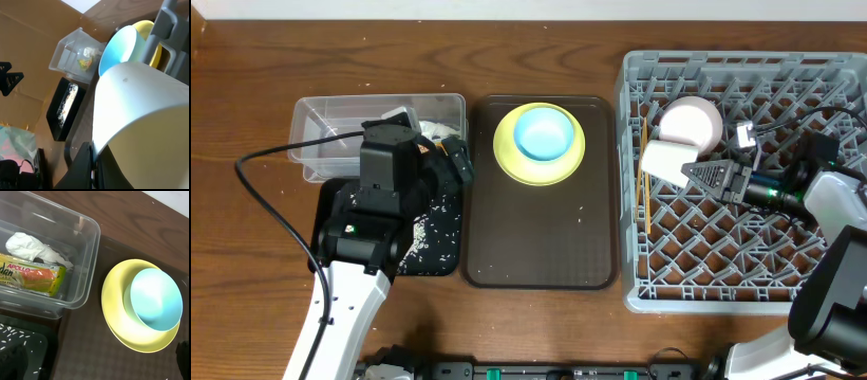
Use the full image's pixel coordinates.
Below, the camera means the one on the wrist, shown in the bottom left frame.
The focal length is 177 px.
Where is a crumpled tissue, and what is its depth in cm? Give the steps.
Location: (34, 248)
Edges: (7, 240), (69, 261)
Apparent size = √((69 - 7)² + (261 - 240)²) = 65 px
Real size ≈ 10.3 cm
Depth = focal length × real size / apparent size = 177 × 10.3 / 65 = 28.0 cm
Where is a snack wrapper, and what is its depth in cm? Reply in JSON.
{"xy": [15, 271], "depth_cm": 26.8}
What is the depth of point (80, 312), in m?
0.31
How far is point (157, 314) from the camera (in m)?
0.35
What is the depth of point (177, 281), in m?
0.43
